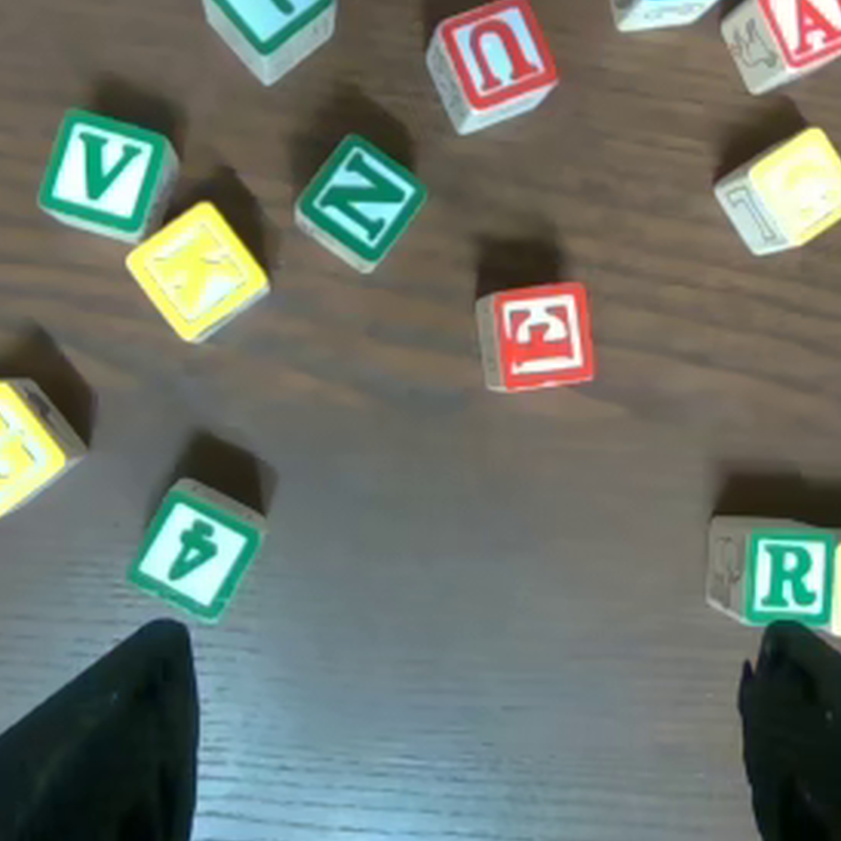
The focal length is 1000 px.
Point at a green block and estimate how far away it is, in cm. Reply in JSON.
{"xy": [366, 197], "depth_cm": 29.9}
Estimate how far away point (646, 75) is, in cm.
34.7
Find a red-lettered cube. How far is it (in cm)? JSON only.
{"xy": [535, 329], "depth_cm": 30.5}
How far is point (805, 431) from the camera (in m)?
0.350
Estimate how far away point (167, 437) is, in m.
0.315
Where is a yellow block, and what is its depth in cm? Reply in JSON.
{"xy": [194, 268], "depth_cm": 28.9}
